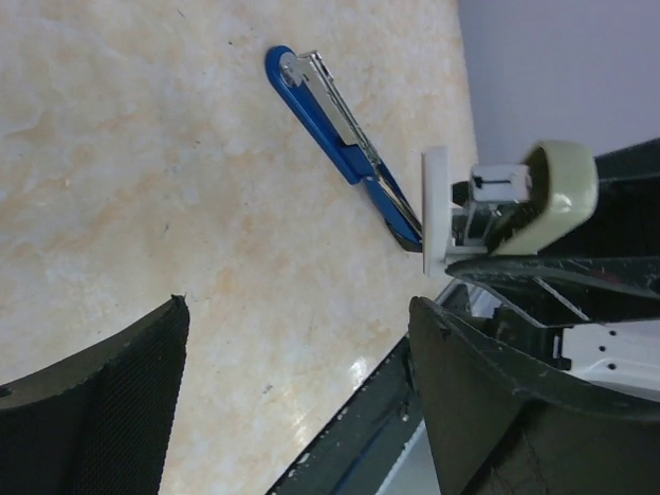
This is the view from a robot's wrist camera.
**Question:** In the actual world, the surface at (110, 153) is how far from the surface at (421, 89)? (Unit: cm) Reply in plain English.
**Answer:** Roughly 43.7 centimeters in a straight line.

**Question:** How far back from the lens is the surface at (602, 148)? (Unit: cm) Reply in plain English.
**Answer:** The surface at (602, 148) sits about 71.2 centimeters away.

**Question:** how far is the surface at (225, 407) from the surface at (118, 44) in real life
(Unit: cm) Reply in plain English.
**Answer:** Just about 25.4 centimeters.

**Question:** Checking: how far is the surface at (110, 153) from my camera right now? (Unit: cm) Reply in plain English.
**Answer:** The camera is 26.0 centimeters from the surface at (110, 153).

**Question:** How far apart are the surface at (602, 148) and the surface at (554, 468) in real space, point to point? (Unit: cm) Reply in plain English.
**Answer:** Roughly 76.7 centimeters in a straight line.

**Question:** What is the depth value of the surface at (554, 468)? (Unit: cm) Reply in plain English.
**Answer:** The depth is 6.8 centimeters.

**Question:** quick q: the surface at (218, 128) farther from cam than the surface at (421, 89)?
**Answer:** No

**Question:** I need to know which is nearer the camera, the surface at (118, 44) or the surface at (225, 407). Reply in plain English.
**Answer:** That would be the surface at (118, 44).

